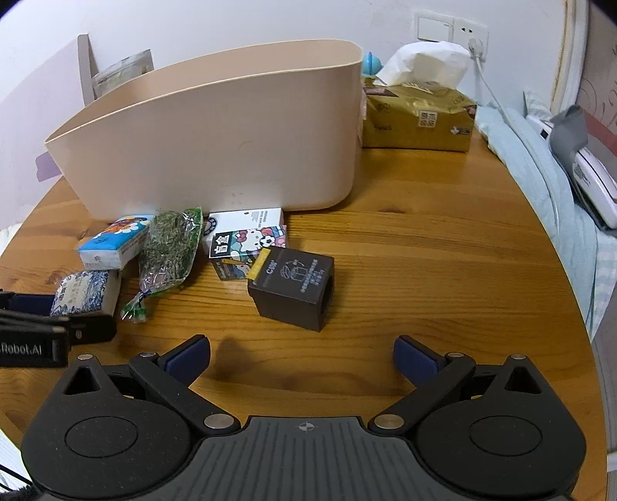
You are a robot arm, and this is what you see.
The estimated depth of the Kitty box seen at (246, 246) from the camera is 17.9 cm.
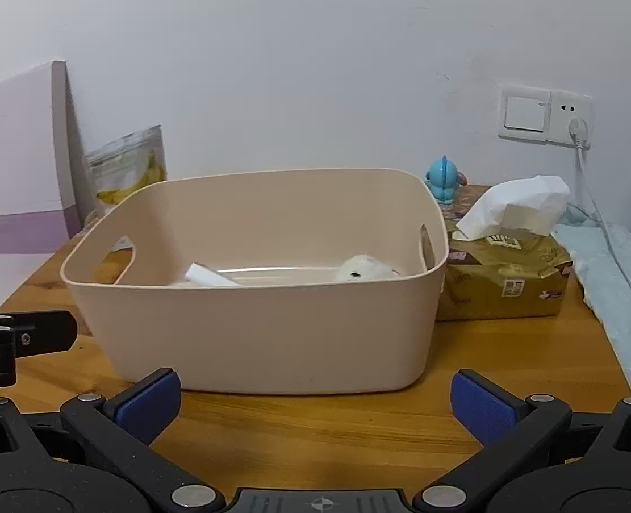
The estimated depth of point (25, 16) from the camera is 61.0 cm.
